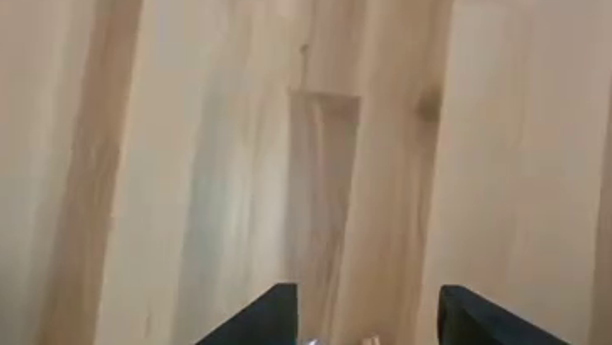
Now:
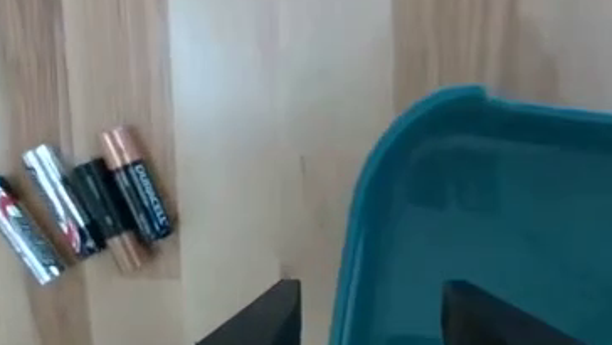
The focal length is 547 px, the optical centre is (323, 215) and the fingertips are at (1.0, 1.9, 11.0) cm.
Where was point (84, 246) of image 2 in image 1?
out of view
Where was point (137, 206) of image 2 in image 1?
out of view
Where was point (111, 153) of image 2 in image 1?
out of view
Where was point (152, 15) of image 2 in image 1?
[412, 249]
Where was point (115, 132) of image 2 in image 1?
[375, 338]
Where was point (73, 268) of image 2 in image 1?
out of view
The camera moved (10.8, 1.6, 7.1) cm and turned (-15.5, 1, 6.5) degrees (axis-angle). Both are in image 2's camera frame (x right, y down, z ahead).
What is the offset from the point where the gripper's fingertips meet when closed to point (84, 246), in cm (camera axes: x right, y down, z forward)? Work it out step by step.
Same point in image 1: out of view, so can't triangulate
Estimated depth ≈ 22.7 cm
Right of the camera = (x - centre x) * depth / focal length = (84 - 323) * 22.7 / 547 = -9.9 cm
Down from the camera = (y - centre y) * depth / focal length = (246 - 215) * 22.7 / 547 = 1.3 cm
Offset = (right, down, depth) - fingertips = (-9.9, 1.3, 22.7) - (1.0, 1.9, 11.0) = (-10.9, -0.6, 11.7) cm
If I closed now, would that point be between the fingertips? no
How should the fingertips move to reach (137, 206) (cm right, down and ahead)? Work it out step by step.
Same point in image 1: out of view, so can't triangulate
Estimated depth ≈ 22.3 cm
Right of the camera = (x - centre x) * depth / focal length = (137 - 323) * 22.3 / 547 = -7.6 cm
Down from the camera = (y - centre y) * depth / focal length = (206 - 215) * 22.3 / 547 = -0.4 cm
Offset = (right, down, depth) - fingertips = (-7.6, -0.4, 22.3) - (1.0, 1.9, 11.0) = (-8.6, -2.3, 11.3) cm
If I closed now, would that point be between the fingertips? no
